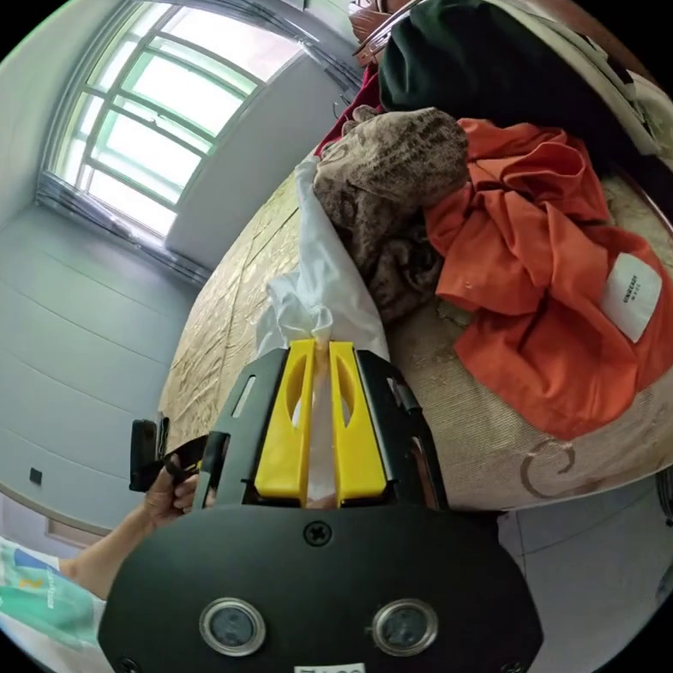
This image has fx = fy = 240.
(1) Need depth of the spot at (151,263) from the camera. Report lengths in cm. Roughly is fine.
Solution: About 213 centimetres.
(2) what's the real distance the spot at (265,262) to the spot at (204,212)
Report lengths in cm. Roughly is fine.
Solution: About 175 centimetres.
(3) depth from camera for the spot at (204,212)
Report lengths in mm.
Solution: About 1890 millimetres.
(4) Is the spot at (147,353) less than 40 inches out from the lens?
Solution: No.
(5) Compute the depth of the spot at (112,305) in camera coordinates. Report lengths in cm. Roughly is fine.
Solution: About 163 centimetres.
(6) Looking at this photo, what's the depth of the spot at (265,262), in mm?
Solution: About 772 millimetres.
